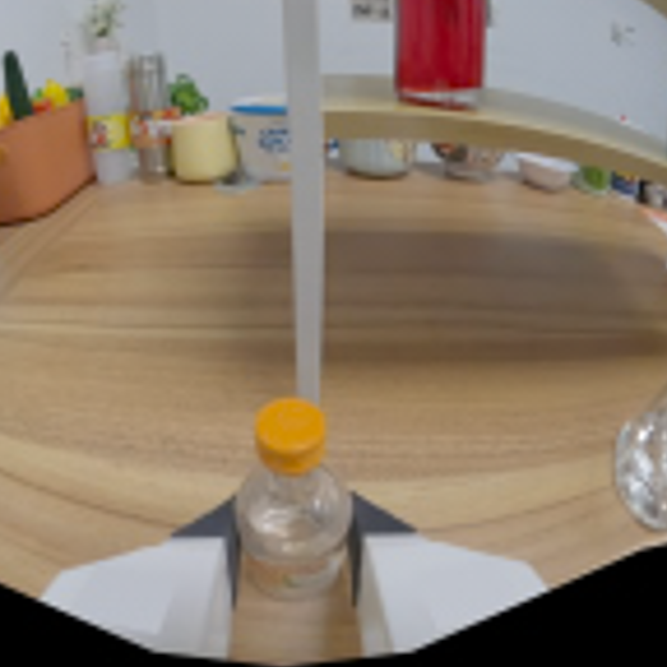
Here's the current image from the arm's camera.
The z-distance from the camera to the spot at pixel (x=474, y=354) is 267 millimetres.
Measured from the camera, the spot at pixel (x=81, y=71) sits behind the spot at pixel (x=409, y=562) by 822 millimetres.
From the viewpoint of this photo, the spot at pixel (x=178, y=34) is 1429 millimetres away.
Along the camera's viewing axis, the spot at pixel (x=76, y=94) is 455 millimetres out.
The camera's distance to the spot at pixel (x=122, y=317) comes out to 286 millimetres.
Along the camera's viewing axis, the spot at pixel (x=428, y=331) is 285 millimetres out.
